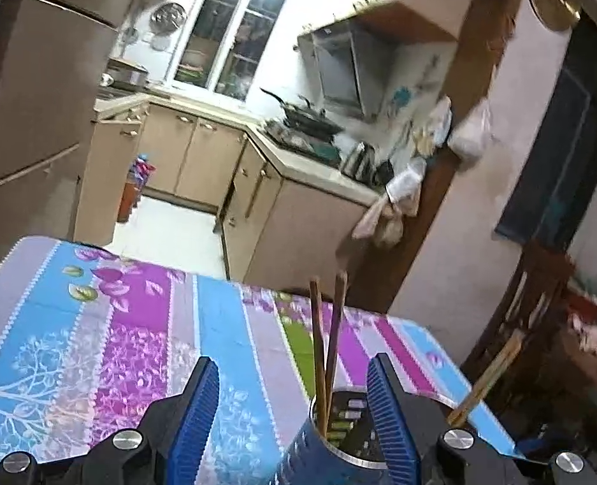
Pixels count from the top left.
Distance between the bench seen at (x=89, y=355) and pixel (x=275, y=81) please
Measure in feet. Reply in plain English. -> The actual distance between the bench seen at (x=89, y=355) and pixel (x=275, y=81) is close to 10.8 feet.
Taking depth into account, what's the distance between pixel (x=47, y=342) and the blue perforated metal utensil holder seen at (x=325, y=483), in feet? Reply in plain English. -> The distance of pixel (x=47, y=342) from the blue perforated metal utensil holder seen at (x=325, y=483) is about 1.1 feet.
Please report the distance between the lens and pixel (x=349, y=172). Measure in feet. Reply in plain English. -> The z-distance from the camera to pixel (x=349, y=172) is 6.7 feet.
Which sits closer to the camera, pixel (x=480, y=311) or the blue perforated metal utensil holder seen at (x=325, y=483), in this frame? Reply in plain English. -> When pixel (x=480, y=311) and the blue perforated metal utensil holder seen at (x=325, y=483) are compared by distance to the camera, the closer is the blue perforated metal utensil holder seen at (x=325, y=483).
Does pixel (x=47, y=342) appear closer to the camera than pixel (x=275, y=81) in this picture? Reply YES or NO. -> YES
Depth-wise, pixel (x=190, y=129) or the bench seen at (x=89, y=355): which comes first? Reply in plain English. -> Checking pixel (x=190, y=129) against the bench seen at (x=89, y=355), the one with less depth is the bench seen at (x=89, y=355).
